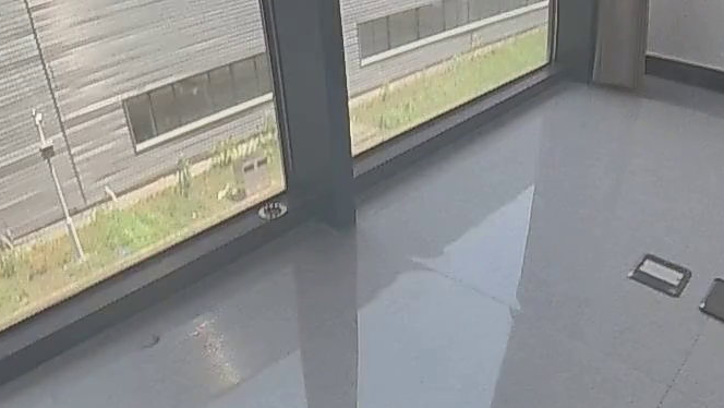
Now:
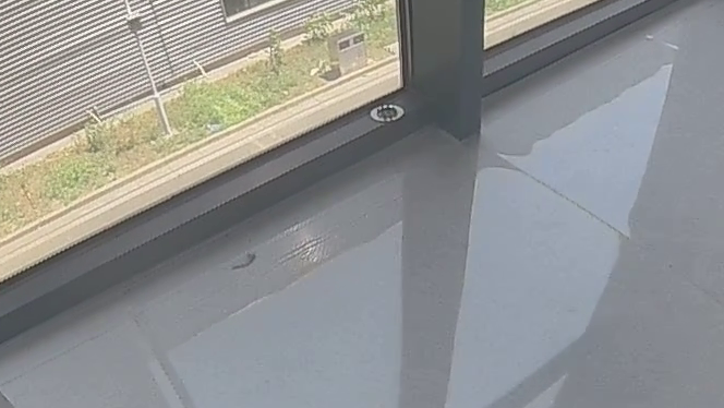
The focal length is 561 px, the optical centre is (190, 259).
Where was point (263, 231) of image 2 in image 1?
[167, 316]
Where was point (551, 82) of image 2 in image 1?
[419, 175]
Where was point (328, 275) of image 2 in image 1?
[226, 348]
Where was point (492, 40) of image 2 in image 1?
[366, 143]
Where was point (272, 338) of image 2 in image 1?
[177, 404]
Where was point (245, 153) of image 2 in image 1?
[149, 248]
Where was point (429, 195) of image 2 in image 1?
[317, 278]
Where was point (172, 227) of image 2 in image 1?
[85, 314]
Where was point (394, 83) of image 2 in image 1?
[279, 184]
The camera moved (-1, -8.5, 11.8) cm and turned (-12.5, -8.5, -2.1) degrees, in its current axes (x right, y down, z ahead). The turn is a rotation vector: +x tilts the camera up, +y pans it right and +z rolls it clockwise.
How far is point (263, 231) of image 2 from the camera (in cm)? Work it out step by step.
Same point in image 1: (167, 316)
Lens distortion: small
Corrected for the turn = (167, 316) rotated by (12.5, 8.5, 2.1) degrees = (251, 194)
Disparity in y = 194 − 231 = -37 px
Pixels from centre = 194 − 259 = -65 px
Depth = (focal length × move down − pixels from centre × move ahead) / disparity = (561 × (-8.5) − (-65) × 11.8) / (-37) = (-4768.5 − (-767)) / (-37) = -4001.5 / (-37) = 108.1 cm
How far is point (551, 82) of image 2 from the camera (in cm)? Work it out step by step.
Same point in image 1: (419, 175)
Lens distortion: too large to triangulate
Depth by eye ≈ 120.1 cm
